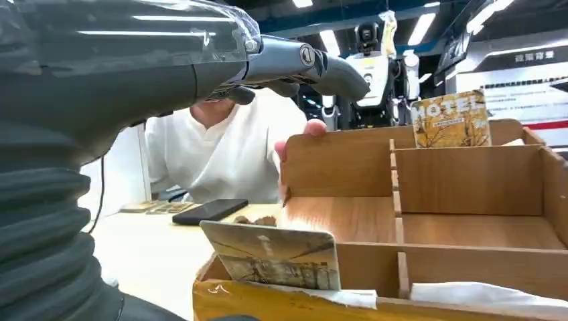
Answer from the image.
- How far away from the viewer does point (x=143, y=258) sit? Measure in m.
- 0.351 m.
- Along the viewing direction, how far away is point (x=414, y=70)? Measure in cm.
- 191.1 cm.
